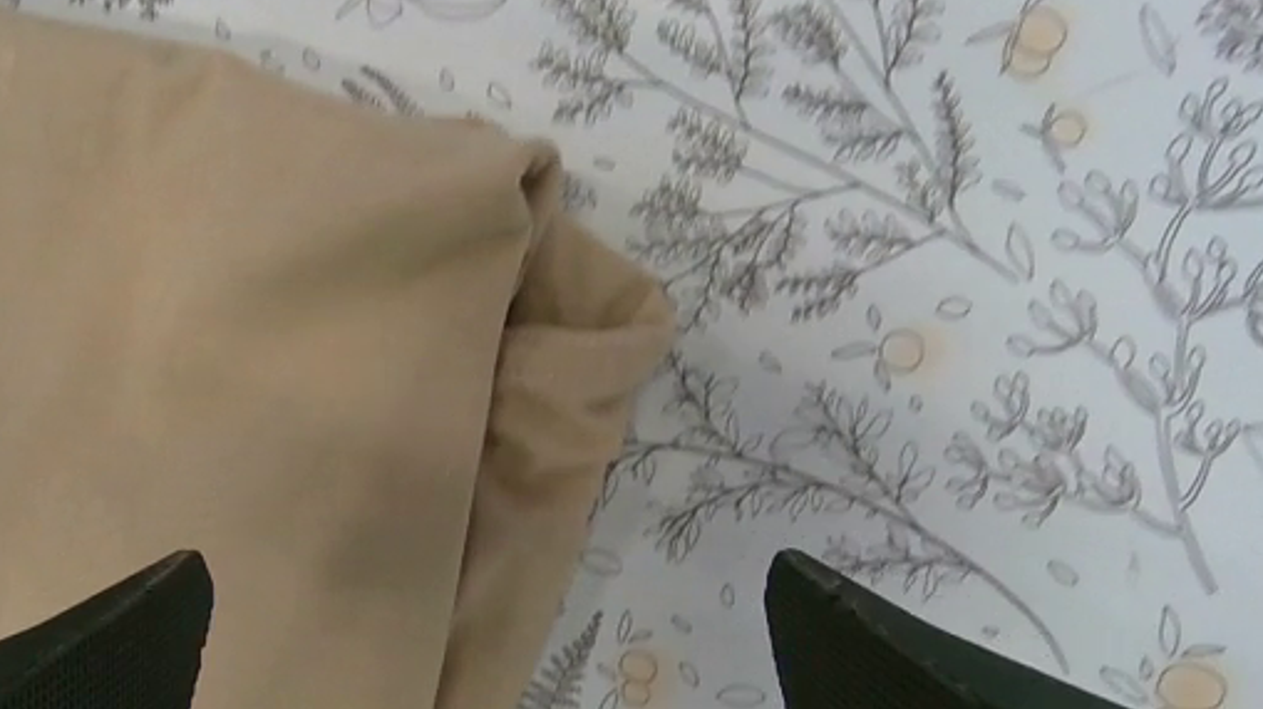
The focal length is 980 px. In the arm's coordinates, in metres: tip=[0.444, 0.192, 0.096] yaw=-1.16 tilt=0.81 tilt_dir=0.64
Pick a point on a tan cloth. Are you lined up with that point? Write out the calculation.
Tan cloth: pixel (73, 301)
Spot straight below the gripper: (561, 508)
Gap right in the image: about -0.112 m
Gap up in the image: about 0.046 m
Image right, in the arm's axes = (cos(yaw), sin(yaw)) = (cos(-1.16), sin(-1.16)) = (0.399, -0.917)
Image up, in the arm's axes = (-sin(yaw), cos(yaw)) = (0.917, 0.399)
Move = gap right * image right + gap up * image up = -0.112 * (0.399, -0.917) + 0.046 * (0.917, 0.399) = (-0.003, 0.121) m
New position = tip + move = (0.444, 0.192) + (-0.003, 0.121) = (0.441, 0.313) m
Length of the move = sqrt((-0.003)^2 + 0.121^2) = 0.121 m
Lined up (within 0.02 m)? 0.121 >= 0.02, so no
